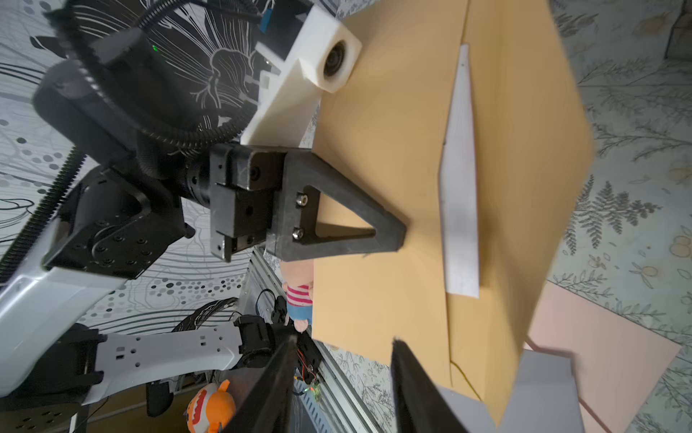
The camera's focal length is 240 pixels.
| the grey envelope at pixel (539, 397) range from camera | 249 millimeters. |
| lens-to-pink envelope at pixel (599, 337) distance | 227 millimeters. |
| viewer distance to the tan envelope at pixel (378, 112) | 144 millimeters. |
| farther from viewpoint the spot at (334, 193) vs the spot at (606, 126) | The spot at (606, 126). |
